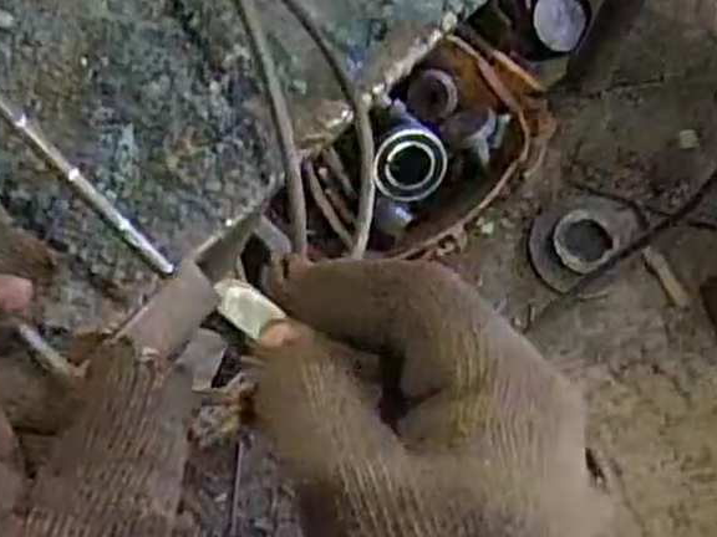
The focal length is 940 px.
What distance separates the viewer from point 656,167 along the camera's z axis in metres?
1.255

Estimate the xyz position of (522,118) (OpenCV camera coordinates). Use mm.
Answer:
(193, -177, 1102)

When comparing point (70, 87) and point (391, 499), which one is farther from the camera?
point (70, 87)

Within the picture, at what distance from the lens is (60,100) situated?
0.363m

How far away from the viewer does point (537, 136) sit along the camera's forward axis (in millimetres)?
1118

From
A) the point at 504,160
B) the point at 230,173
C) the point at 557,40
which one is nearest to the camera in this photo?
the point at 230,173

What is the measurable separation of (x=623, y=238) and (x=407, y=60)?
3.014 feet

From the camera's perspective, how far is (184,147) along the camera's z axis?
1.156 ft

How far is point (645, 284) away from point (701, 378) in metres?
0.142

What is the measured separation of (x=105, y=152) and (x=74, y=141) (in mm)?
13

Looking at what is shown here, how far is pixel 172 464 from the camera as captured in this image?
0.764 ft

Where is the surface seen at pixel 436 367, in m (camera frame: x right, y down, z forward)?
(0.020, 0.026, 0.244)

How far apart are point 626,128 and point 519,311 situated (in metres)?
0.291

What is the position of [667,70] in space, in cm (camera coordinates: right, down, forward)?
(43.7, -28.0, 131.2)

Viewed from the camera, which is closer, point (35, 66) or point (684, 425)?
point (35, 66)

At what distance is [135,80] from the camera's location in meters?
0.365

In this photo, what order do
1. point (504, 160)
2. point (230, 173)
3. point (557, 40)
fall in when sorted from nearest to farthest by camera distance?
point (230, 173), point (504, 160), point (557, 40)

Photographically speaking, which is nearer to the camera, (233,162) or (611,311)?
(233,162)

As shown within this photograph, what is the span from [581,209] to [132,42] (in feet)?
3.080

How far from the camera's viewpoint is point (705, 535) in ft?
3.853

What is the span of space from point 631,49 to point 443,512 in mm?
1188

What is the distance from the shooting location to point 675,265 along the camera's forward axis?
1207 mm

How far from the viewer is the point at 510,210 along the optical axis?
4.068ft
